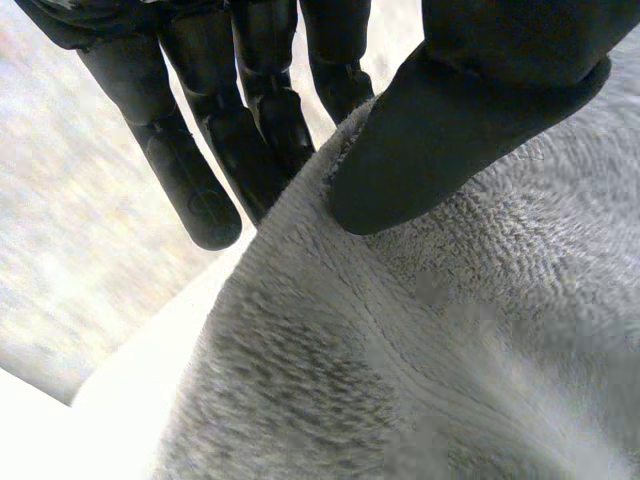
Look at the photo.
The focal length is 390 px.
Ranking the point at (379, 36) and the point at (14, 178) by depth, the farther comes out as the point at (379, 36).
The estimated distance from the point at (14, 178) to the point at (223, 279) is 30.5cm.
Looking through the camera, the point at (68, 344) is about 58.7cm away.
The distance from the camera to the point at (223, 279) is 61.5cm.
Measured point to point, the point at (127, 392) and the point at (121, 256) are 19.8cm apart.
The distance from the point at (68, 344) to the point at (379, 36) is 72.5cm.
